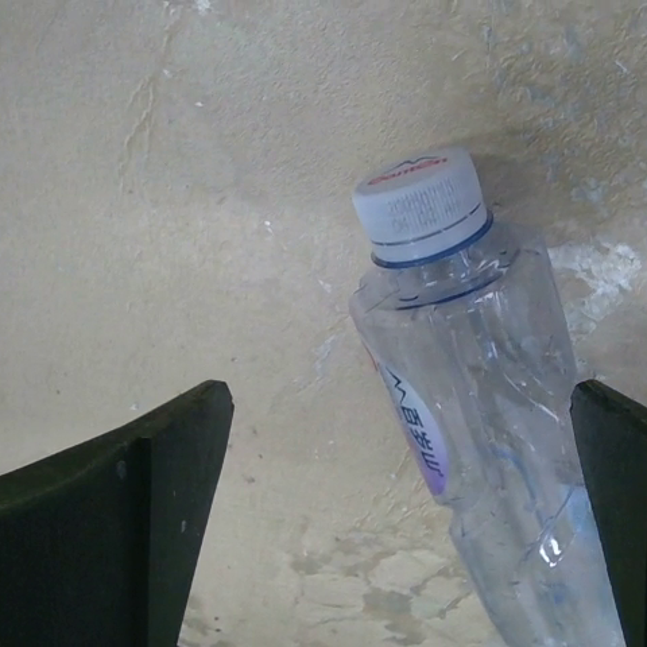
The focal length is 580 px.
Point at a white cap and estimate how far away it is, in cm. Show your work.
Pixel: (421, 208)
Edge pixels: (364, 227), (479, 187)
Apparent size = √((479 − 364)² + (227 − 187)²) = 122 px
Actual size ≈ 3.0 cm
Distance from the camera = focal length × actual size ÷ apparent size = 580 × 3.0 ÷ 122 = 14.3 cm
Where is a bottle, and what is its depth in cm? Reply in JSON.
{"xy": [456, 303], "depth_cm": 14.1}
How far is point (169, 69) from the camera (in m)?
0.17
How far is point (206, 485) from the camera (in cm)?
13.3
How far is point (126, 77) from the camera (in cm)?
17.3
